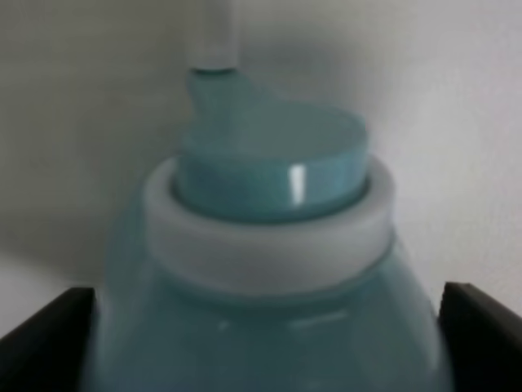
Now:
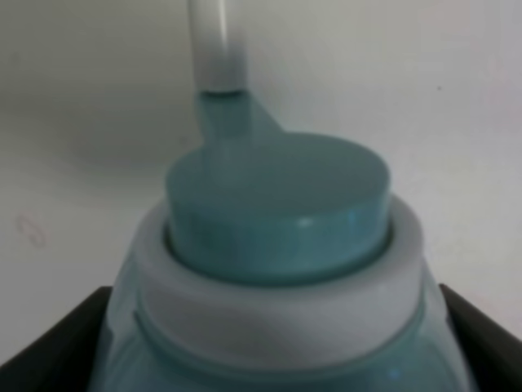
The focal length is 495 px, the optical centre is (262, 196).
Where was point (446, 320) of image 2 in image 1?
on the gripper
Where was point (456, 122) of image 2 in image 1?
out of view
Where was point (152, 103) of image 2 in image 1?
[62, 13]
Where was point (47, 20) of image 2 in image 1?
out of view
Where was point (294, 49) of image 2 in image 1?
out of view
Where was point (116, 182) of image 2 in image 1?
[6, 150]
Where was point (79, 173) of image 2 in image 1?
out of view
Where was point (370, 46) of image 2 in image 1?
out of view
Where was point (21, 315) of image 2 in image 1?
out of view
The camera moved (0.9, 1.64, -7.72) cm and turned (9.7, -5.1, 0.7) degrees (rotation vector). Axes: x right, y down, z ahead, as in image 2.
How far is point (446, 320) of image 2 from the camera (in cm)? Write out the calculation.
Same point in image 1: it moves with the camera, so can't triangulate
Estimated depth: about 10.2 cm
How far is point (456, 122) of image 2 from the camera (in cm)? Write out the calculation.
Same point in image 1: out of view, so can't triangulate
Estimated depth: about 20.3 cm
